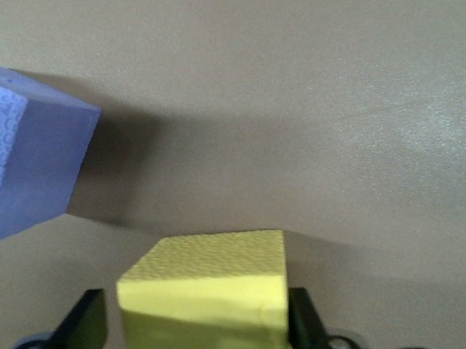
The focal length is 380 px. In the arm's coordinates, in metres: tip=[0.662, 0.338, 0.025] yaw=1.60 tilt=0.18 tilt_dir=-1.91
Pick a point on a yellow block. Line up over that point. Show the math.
Yellow block: at (210, 312)
Going straight down, the gripper lands at: (196, 299)
Gap right in the image ≈ 0.013 m
Gap up in the image ≈ 0.011 m, ignoring height (the point only appears below the landing spot because of the viewpoint)
Image right, in the arm's axes = (cos(yaw), sin(yaw)) = (cos(1.60), sin(1.60)) = (-0.029, 1.000)
Image up, in the arm's axes = (-sin(yaw), cos(yaw)) = (-1.000, -0.029)
Move = gap right × image right + gap up × image up = 0.013 × (-0.029, 1.000) + 0.011 × (-1.000, -0.029) = (-0.011, 0.013) m
New position = tip + move = (0.662, 0.338) + (-0.011, 0.013) = (0.651, 0.351) m
Distance to move = √((-0.011)² + 0.013²) = 0.017 m
Lined up before the move (within 0.02 m)? 0.017 < 0.02, so yes
